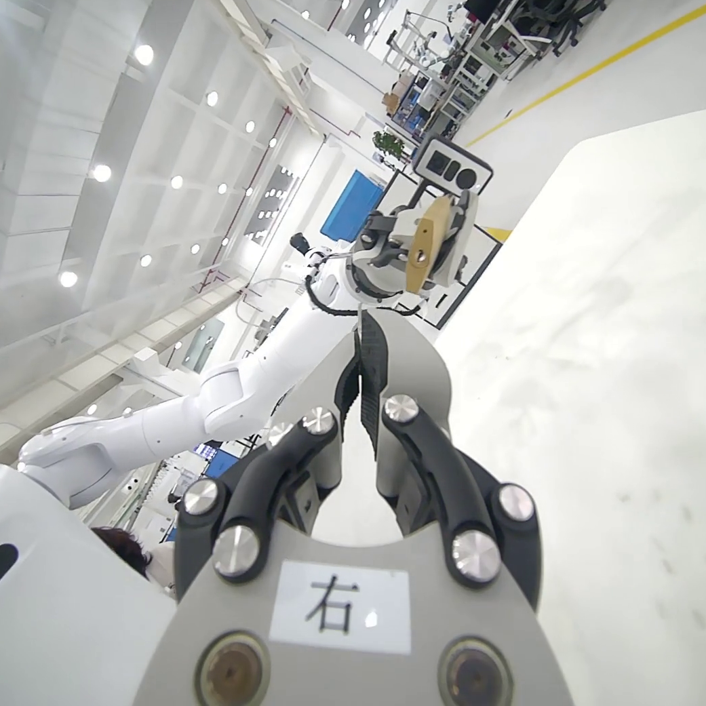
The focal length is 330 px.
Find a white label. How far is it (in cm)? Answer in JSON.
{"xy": [323, 605], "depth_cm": 5.2}
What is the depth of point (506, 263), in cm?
53.8
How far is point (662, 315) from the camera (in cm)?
24.8
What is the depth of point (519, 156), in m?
2.398
